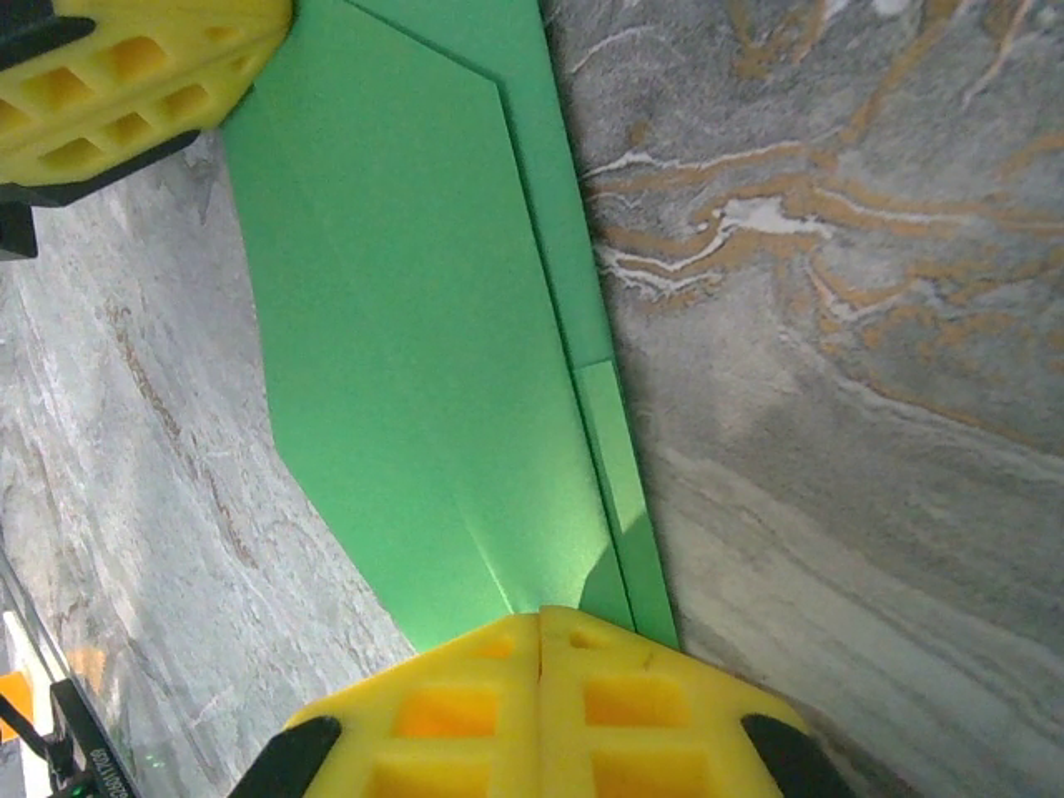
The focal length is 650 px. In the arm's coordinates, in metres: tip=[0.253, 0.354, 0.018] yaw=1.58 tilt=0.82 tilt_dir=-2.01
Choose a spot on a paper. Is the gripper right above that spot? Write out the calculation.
Paper: at (416, 333)
Where the gripper would land: (558, 636)
Gap right in the image ≈ -0.027 m
Gap up in the image ≈ 0.045 m
Image right, in the arm's axes = (cos(yaw), sin(yaw)) = (cos(1.58), sin(1.58)) = (-0.009, 1.000)
Image up, in the arm's axes = (-sin(yaw), cos(yaw)) = (-1.000, -0.009)
Move = gap right · image right + gap up · image up = -0.027 · (-0.009, 1.000) + 0.045 · (-1.000, -0.009) = (-0.045, -0.027) m
Target = tip + move = (0.253, 0.354) + (-0.045, -0.027) = (0.208, 0.327) m
Distance to move = √((-0.045)² + (-0.027)²) = 0.052 m
Lined up (within 0.02 m)? 0.052 ≥ 0.02, so no
